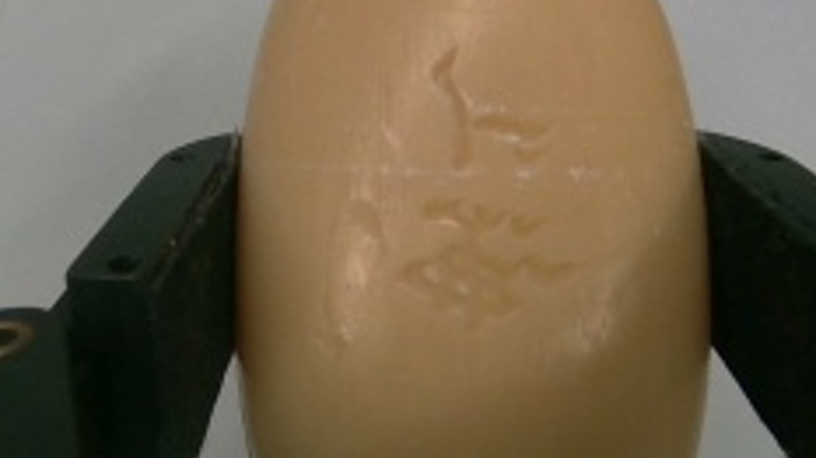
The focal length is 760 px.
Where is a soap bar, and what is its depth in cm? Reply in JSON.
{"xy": [474, 302], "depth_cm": 7.1}
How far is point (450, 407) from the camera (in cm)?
6.9
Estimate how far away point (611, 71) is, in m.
0.080
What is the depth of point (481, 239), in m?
0.073
